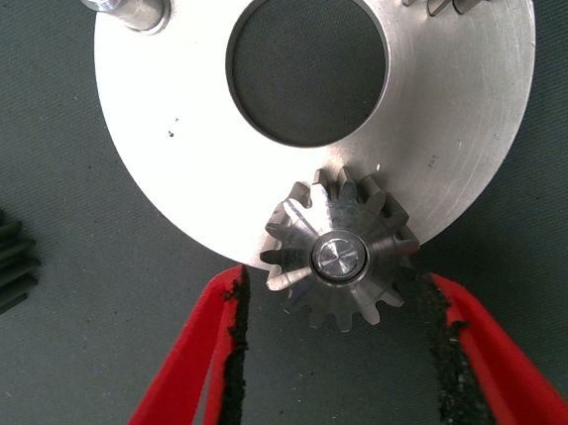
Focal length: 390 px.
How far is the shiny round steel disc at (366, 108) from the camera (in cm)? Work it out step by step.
Real size: about 13.6 cm
Endpoints: (103, 108), (524, 108)
Apparent size = 524 - 103 = 421 px
Distance = focal length * real size / apparent size = 390 * 13.6 / 421 = 12.6 cm
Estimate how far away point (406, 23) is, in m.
0.117
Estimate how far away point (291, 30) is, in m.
0.123
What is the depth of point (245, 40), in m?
0.124
